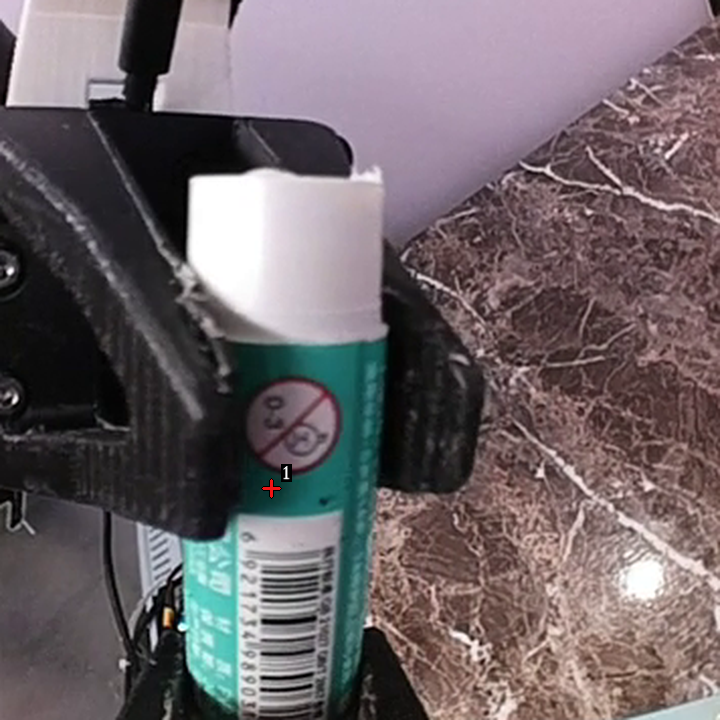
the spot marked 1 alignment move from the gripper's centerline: right: 0.000m and up: 0.042m
